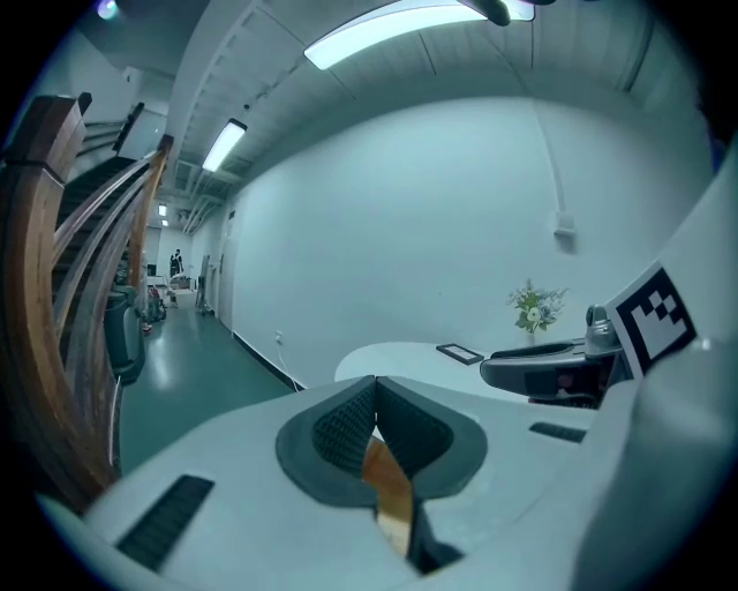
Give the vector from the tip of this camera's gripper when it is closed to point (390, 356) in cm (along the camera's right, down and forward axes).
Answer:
(5.0, 15.5, 44.4)

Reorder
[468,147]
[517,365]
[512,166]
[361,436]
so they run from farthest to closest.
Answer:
1. [468,147]
2. [512,166]
3. [517,365]
4. [361,436]

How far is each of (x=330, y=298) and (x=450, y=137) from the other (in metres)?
1.168

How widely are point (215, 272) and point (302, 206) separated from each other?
8.594 ft

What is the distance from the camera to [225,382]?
3.655 ft

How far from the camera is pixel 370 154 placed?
0.949m

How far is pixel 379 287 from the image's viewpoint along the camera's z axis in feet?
2.973

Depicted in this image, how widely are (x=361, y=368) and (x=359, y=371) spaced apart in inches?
0.62

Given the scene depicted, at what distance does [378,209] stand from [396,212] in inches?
4.40

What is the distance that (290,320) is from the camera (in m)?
1.287

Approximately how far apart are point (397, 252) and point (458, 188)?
434mm

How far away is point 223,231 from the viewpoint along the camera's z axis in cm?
237.3

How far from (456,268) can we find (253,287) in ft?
6.111

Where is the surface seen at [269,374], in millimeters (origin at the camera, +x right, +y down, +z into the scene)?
(-983, 774, 1423)

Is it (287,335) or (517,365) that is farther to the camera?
(287,335)

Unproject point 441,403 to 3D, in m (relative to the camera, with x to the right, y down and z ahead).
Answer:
(0.032, 0.052, 0.071)

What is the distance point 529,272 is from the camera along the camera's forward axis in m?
0.570

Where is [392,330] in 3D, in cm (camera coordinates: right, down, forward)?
(10.0, 19.1, 86.7)

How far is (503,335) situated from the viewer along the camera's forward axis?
0.620 metres

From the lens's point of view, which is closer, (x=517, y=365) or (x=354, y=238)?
(x=517, y=365)

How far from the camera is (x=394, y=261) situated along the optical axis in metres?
0.866

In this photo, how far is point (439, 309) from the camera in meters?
0.757

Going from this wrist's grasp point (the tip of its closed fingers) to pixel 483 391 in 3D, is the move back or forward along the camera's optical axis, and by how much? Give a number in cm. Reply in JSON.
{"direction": "forward", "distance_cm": 25.4}

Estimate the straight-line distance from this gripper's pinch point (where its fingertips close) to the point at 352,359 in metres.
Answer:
0.420

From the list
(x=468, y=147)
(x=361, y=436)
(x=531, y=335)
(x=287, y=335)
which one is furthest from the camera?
(x=287, y=335)

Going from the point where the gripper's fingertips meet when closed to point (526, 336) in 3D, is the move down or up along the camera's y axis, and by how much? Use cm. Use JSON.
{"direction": "down", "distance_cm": 11.1}

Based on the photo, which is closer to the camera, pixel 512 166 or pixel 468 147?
pixel 512 166
